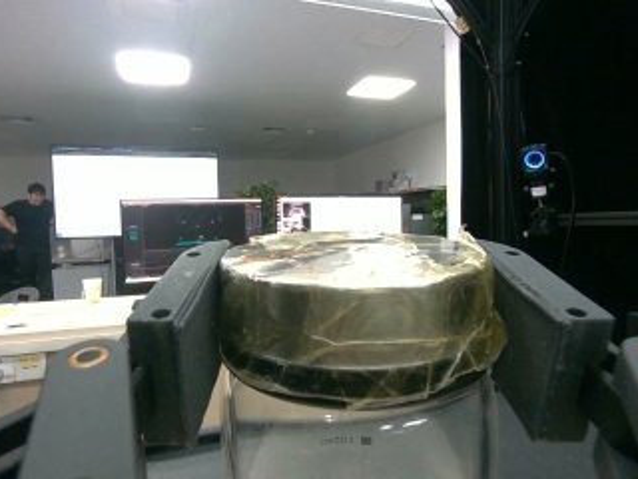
farther target (point <431, 320>, point <100, 190>) ... Point <100, 190>
front-most of point <84, 100>, point <42, 346> ... Point <42, 346>
viewer distance to point <210, 156> ... 3.66m
farthest of point <535, 80> and point <288, 48> ... Point <288, 48>
